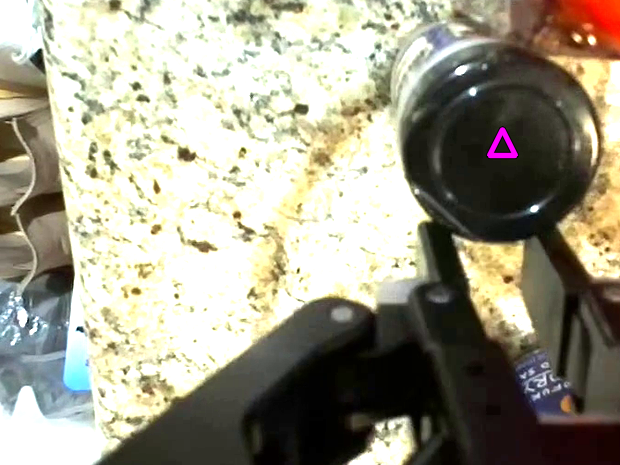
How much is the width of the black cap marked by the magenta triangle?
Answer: 4.3 centimetres
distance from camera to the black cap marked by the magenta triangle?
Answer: 14.9 centimetres
